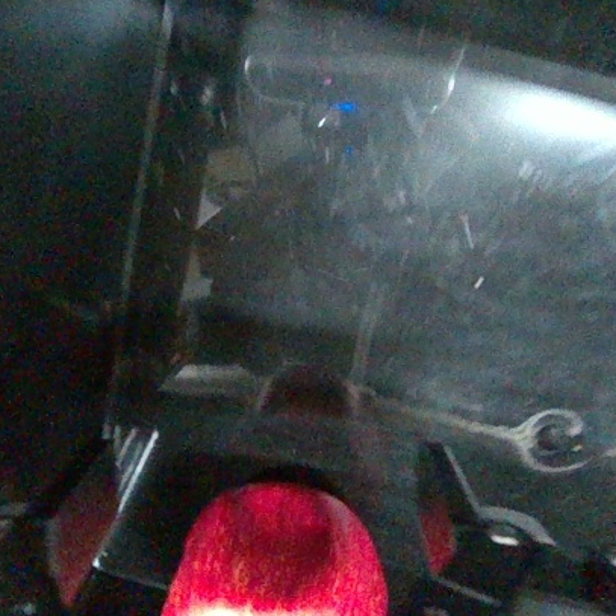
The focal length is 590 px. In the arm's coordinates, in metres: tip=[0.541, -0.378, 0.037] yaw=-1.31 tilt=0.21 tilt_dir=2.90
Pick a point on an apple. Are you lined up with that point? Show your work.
Apple: at (283, 557)
Where the gripper would land: (284, 409)
Gap right in the image ≈ 0.005 m
Gap up in the image ≈ -0.025 m
Image right, in the arm's axes = (cos(yaw), sin(yaw)) = (cos(-1.31), sin(-1.31)) = (0.258, -0.966)
Image up, in the arm's axes = (-sin(yaw), cos(yaw)) = (0.966, 0.258)
Move = gap right × image right + gap up × image up = 0.005 × (0.258, -0.966) + (-0.025) × (0.966, 0.258) = (-0.023, -0.011) m
Goal = tip + move = (0.541, -0.378) + (-0.023, -0.011) = (0.518, -0.389) m
Distance to move = √((-0.023)² + (-0.011)²) = 0.025 m
Lined up (within 0.02 m)? 0.025 ≥ 0.02, so no
